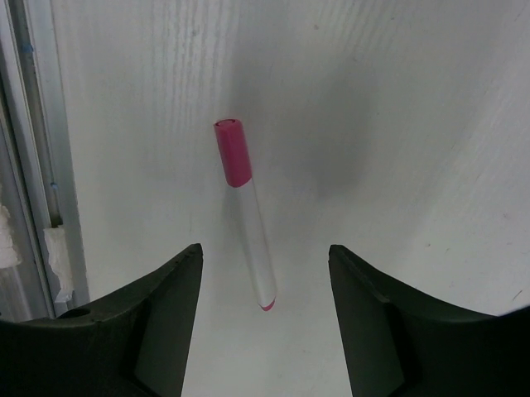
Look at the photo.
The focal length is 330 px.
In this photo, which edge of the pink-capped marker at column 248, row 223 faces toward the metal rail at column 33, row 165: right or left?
Left.
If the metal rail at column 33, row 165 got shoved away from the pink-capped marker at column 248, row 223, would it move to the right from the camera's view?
No.
